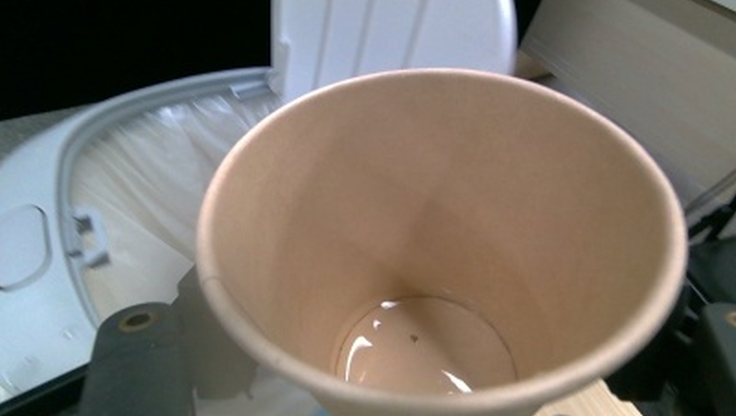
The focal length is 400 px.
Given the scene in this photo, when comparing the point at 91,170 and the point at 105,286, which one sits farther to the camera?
the point at 91,170

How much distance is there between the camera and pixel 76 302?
0.500 ft

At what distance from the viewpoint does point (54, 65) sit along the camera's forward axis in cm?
126.6

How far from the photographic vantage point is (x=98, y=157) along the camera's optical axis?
0.233 metres

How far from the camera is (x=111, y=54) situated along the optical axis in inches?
51.12

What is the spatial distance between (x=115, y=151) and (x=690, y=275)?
1.005 meters

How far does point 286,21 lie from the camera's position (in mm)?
239

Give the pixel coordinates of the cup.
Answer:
(446, 229)

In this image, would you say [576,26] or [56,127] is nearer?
[56,127]

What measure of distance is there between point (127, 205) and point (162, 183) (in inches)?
1.00

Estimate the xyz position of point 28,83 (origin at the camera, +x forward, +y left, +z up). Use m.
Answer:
(1.284, 1.078, 0.395)

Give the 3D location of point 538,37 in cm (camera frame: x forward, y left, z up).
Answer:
(159.5, -68.8, 68.7)

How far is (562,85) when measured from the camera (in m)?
1.927

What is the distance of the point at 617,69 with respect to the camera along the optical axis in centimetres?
138.1

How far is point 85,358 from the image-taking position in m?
0.141

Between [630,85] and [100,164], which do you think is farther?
[630,85]

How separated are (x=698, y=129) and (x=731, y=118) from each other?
3.45 inches

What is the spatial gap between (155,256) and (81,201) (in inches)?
3.03
